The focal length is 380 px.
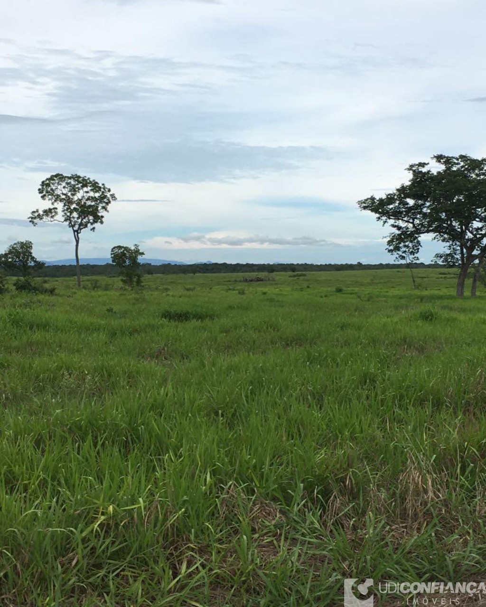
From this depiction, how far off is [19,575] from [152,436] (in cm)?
157

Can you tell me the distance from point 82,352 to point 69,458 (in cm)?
491

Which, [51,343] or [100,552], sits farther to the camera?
[51,343]

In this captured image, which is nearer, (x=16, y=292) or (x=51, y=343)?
(x=51, y=343)

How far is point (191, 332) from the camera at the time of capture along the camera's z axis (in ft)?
33.6

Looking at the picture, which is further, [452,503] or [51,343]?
[51,343]

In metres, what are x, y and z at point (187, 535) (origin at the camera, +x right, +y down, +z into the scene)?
(-0.37, 1.56, 2.57)

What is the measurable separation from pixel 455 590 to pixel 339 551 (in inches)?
27.3

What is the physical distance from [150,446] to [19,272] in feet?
195

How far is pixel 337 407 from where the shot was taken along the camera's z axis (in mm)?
4395

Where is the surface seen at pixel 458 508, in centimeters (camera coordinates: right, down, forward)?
(163, 155, 289)

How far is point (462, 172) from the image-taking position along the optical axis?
31641 mm

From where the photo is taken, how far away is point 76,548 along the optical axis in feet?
7.91

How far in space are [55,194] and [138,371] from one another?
49.7 metres

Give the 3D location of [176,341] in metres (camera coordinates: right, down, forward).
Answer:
(-1.59, 0.92, 9.08)

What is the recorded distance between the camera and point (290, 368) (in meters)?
6.15

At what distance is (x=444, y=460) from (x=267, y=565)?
78.4 inches

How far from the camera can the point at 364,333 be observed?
1002 cm

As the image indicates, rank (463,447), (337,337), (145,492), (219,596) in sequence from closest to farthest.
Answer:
(219,596), (145,492), (463,447), (337,337)

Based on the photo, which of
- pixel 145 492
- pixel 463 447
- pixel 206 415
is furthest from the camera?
pixel 206 415

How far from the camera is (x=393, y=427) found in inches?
160

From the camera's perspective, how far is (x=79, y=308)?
16.2 m

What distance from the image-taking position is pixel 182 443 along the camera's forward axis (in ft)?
11.9
